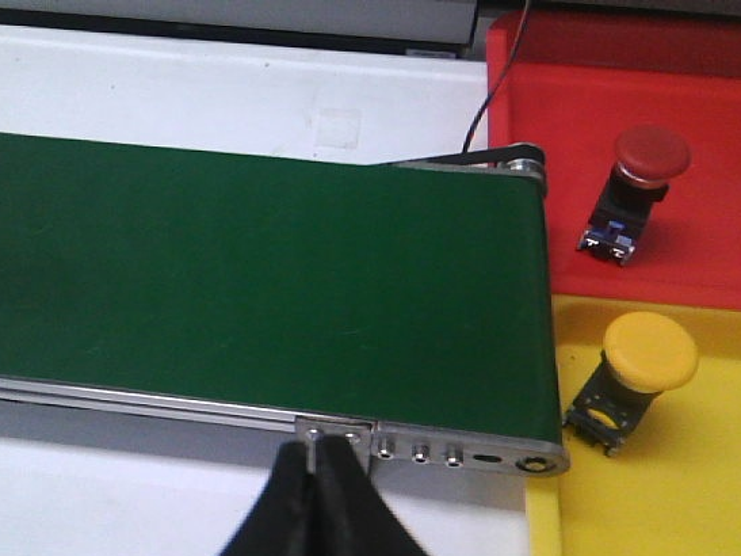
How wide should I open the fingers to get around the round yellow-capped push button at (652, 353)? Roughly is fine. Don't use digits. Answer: four centimetres
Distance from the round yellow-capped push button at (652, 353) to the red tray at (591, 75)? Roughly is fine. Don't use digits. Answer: thirty centimetres
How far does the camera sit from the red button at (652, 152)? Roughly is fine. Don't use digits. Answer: thirty-five centimetres
